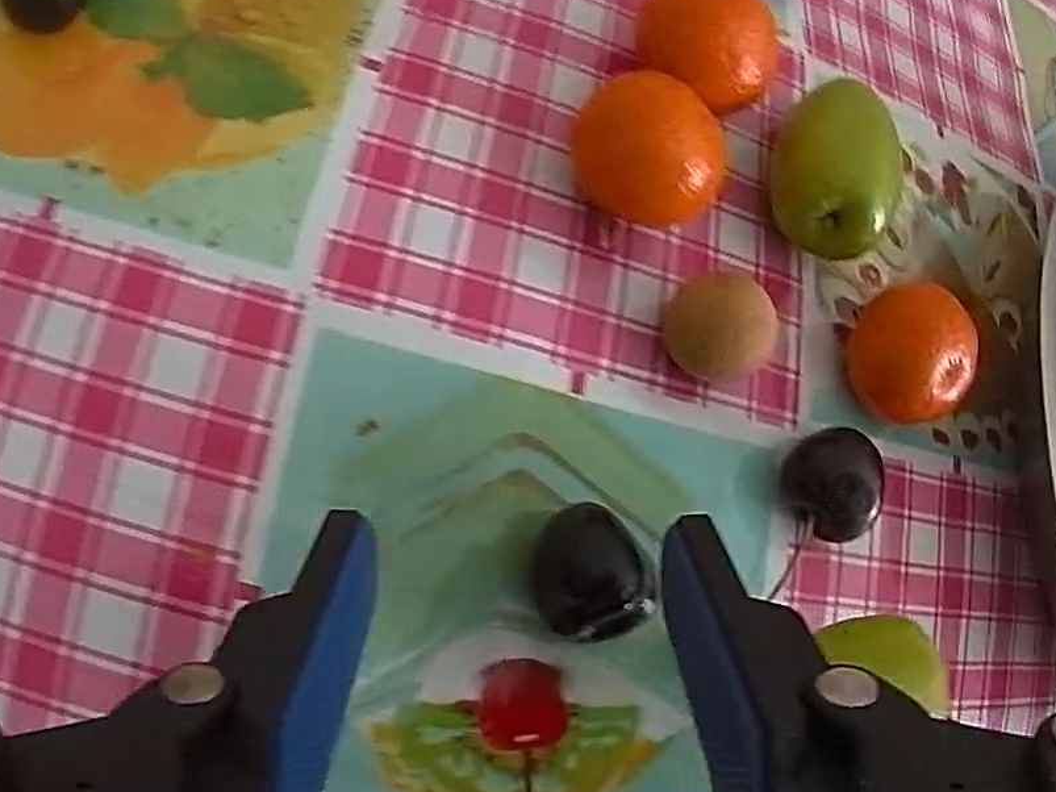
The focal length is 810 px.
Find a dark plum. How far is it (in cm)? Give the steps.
Location: (593, 572)
Edge pixels: (531, 602), (640, 547)
Size in the image = sqrt((640 - 531)**2 + (602 - 547)**2) = 122 px
True size ~ 2.3 cm
Depth = focal length * true size / size in the image = 810 * 2.3 / 122 = 15.3 cm
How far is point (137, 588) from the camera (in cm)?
13.6
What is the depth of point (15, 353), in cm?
14.2
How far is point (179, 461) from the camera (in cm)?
14.7
